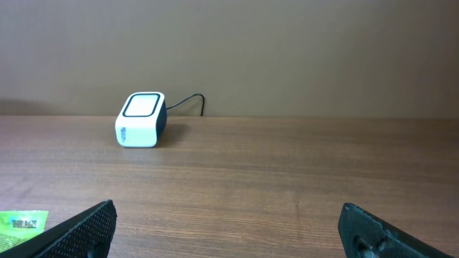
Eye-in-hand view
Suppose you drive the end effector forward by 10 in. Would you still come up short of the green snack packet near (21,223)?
no
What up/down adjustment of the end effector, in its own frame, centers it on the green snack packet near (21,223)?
Move 162 mm down.
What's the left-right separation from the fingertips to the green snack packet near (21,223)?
About 264 mm left, I think.
